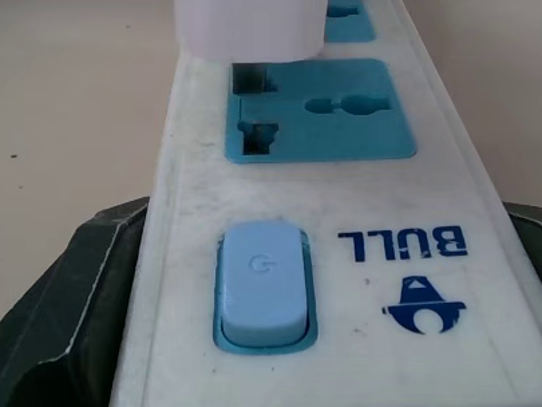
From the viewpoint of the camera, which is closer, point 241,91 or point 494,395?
point 494,395

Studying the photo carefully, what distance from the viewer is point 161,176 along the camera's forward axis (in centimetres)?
8.6

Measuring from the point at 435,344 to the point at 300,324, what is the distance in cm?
1.6

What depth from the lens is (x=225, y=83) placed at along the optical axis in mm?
104

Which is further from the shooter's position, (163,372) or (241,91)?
(241,91)

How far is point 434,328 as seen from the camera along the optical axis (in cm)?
6.6

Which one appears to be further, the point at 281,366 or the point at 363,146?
the point at 363,146

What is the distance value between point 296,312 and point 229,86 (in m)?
0.054

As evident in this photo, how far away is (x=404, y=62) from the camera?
112 mm

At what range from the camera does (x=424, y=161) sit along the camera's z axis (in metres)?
0.087

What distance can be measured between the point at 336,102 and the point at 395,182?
0.023m

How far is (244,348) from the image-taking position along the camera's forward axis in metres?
0.065

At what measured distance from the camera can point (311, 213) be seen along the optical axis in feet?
0.259

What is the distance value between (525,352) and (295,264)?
2.9 centimetres

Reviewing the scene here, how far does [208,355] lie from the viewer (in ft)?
0.212

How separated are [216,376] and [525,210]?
0.182 feet

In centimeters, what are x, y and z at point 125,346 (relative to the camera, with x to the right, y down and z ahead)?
(-1.8, 1.7, 6.5)

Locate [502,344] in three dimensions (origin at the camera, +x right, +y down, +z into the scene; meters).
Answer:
(0.028, 0.017, 0.064)

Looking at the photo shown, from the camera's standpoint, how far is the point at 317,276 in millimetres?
71

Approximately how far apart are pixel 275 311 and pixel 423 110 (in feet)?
0.173

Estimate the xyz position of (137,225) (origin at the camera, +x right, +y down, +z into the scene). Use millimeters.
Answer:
(-20, 3, 81)
